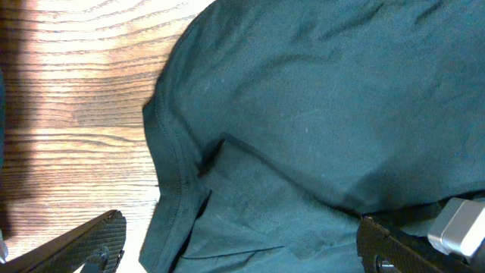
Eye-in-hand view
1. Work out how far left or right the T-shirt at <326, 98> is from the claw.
Roughly 7.6cm right.
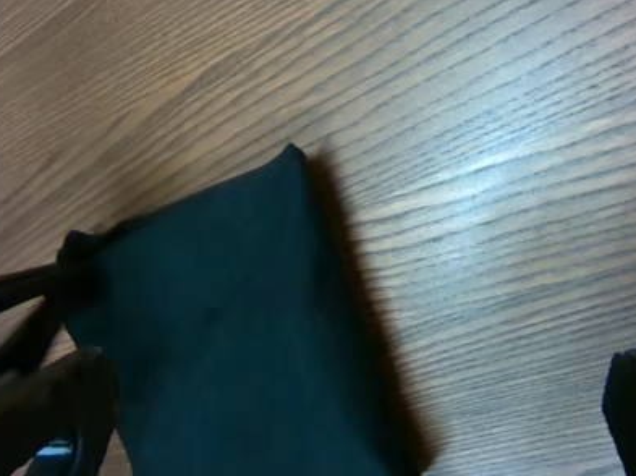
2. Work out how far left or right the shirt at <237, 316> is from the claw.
Roughly 7.3cm left.
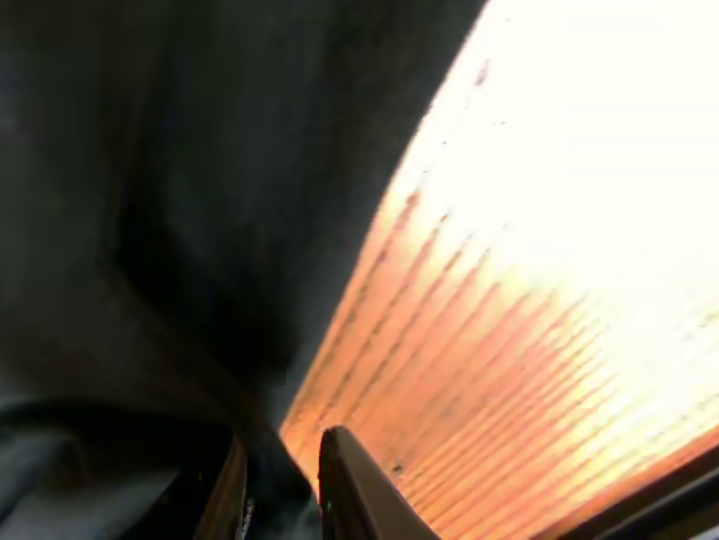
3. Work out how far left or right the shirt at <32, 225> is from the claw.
Roughly 5.2cm left.
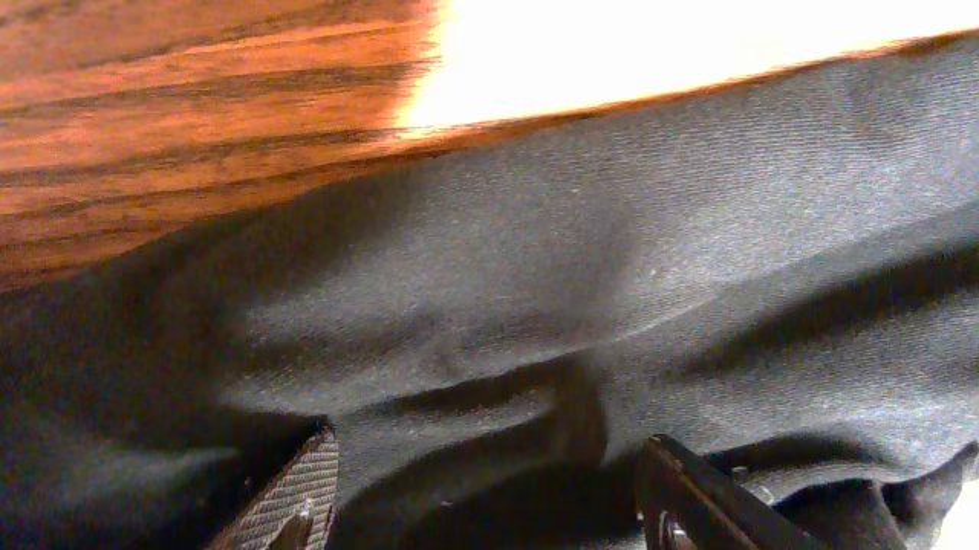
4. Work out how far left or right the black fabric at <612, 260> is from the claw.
Roughly 2.5cm right.
